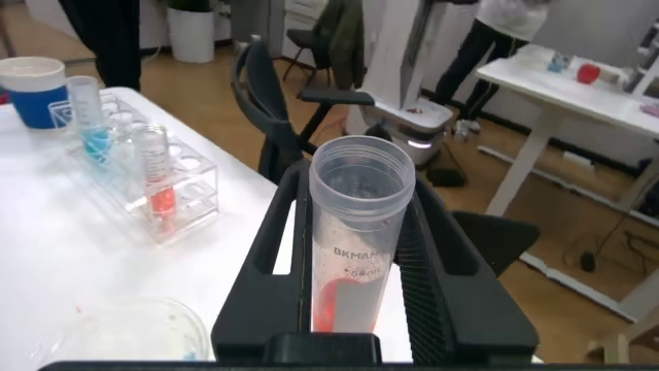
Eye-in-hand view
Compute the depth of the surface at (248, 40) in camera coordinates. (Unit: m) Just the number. 3.2
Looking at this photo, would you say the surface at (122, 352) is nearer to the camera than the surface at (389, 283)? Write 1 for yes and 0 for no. 1
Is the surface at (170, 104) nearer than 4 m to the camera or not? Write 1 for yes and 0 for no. 1
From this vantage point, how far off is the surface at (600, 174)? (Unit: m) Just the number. 2.3
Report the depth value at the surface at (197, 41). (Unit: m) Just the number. 2.8
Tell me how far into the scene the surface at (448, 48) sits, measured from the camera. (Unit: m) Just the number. 2.8
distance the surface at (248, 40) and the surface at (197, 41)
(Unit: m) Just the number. 0.6
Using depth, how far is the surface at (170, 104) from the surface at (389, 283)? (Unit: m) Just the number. 2.2
